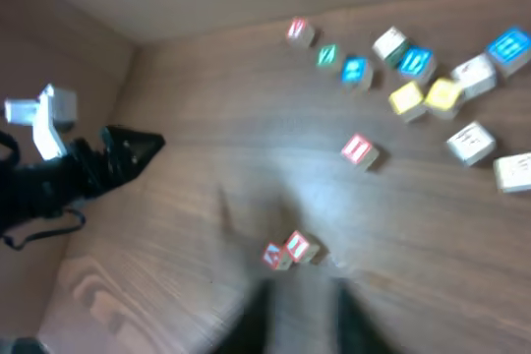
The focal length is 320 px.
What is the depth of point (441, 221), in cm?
35.1
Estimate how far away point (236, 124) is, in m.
0.566
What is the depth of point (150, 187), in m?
0.662
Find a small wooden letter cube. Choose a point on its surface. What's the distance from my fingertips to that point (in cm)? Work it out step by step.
Where the fingertips would meet: at (302, 293), depth ~ 9.5 cm
Small wooden letter cube: at (406, 97), depth ~ 37.6 cm
Forward = object depth - fingertip depth = 37.6 - 9.5 = 28.1 cm
Right of the fingertips ~ 12.2 cm
Down from the fingertips ~ -12.8 cm
Straight-line distance = sqrt(forward**2 + right**2 + down**2) = sqrt(28.1**2 + 12.2**2 + (-12.8)**2) = 33.2 cm
